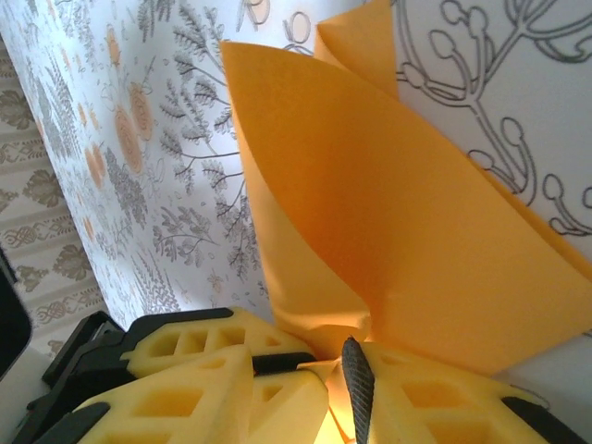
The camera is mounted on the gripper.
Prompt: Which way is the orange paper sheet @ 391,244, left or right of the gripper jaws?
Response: Right

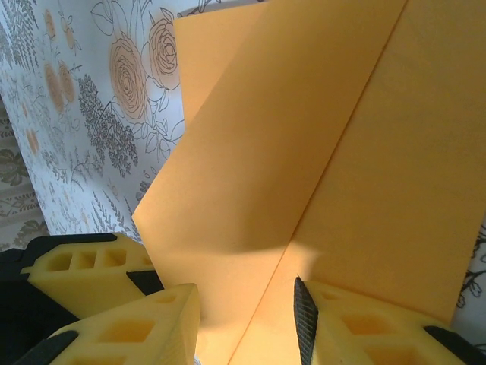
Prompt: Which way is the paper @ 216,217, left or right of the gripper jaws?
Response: Left

